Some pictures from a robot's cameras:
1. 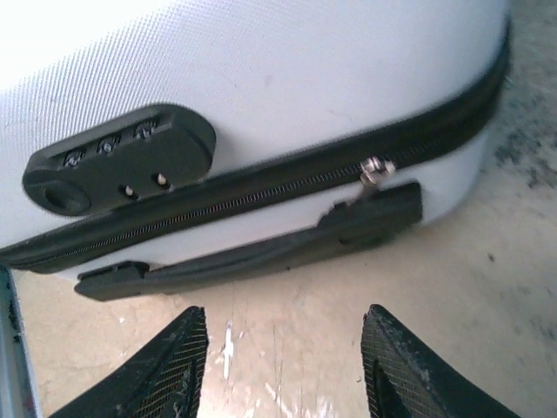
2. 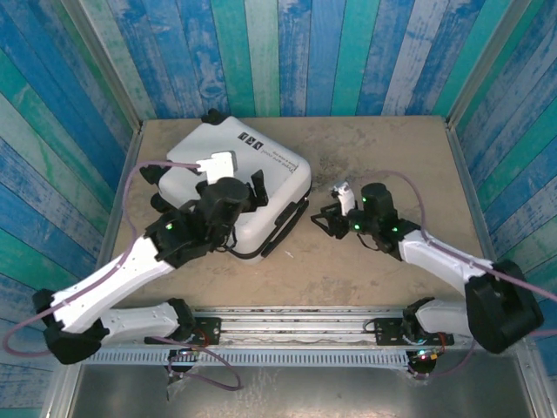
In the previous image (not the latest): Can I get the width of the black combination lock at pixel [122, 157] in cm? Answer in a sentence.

The real width of the black combination lock at pixel [122, 157] is roughly 3.2 centimeters.

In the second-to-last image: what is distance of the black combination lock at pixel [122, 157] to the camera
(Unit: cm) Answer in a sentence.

The camera sees the black combination lock at pixel [122, 157] at a depth of 11.8 centimeters.

